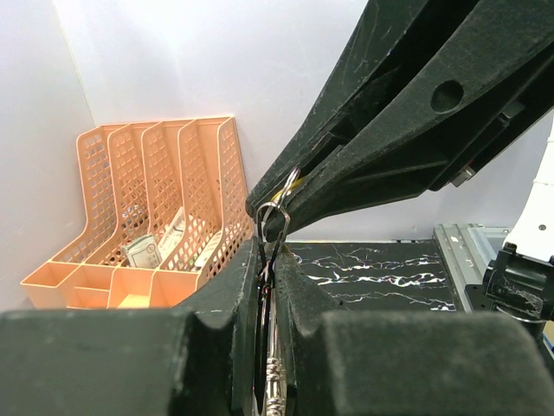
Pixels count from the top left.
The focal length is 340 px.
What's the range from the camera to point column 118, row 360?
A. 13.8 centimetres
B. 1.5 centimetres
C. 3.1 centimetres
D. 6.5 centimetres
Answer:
C.
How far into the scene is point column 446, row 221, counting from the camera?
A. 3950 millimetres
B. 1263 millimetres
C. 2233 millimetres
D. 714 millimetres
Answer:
D.
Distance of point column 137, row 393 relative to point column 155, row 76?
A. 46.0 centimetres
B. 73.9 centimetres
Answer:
B.
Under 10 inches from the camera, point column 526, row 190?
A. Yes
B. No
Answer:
B.
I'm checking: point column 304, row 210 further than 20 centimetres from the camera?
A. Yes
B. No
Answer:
B.
